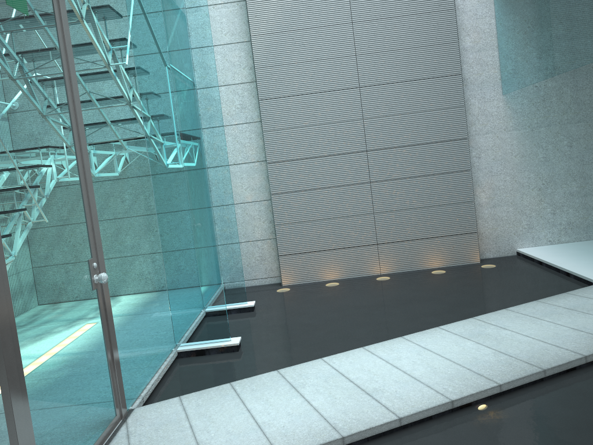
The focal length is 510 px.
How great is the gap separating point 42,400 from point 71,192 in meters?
0.87

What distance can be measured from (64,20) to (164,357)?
2010 mm

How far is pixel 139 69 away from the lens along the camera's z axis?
11.0ft

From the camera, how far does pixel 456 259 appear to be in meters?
5.10

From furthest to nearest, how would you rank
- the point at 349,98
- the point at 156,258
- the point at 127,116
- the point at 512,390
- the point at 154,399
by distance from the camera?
1. the point at 349,98
2. the point at 156,258
3. the point at 127,116
4. the point at 154,399
5. the point at 512,390

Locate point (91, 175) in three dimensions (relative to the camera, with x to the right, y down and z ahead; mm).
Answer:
(-987, -139, 2475)

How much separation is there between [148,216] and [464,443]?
219 cm

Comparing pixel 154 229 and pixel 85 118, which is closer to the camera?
pixel 85 118

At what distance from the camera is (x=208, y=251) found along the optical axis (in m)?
3.42

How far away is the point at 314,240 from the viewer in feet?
16.8

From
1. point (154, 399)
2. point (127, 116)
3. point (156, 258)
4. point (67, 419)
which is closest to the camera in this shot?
point (67, 419)

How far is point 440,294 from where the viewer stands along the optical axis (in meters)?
4.19

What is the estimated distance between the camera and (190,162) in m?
3.38

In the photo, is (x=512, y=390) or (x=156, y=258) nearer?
(x=512, y=390)

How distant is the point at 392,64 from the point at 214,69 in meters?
1.79

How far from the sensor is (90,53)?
104 inches

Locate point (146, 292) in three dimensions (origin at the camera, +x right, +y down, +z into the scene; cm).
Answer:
(-89, 52, 305)

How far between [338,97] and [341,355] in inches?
111

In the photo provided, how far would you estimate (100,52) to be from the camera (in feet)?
9.11

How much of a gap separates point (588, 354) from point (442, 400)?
87 centimetres

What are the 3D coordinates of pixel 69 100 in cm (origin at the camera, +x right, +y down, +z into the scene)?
(-103, -47, 233)

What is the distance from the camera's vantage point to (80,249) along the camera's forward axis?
2.27 m
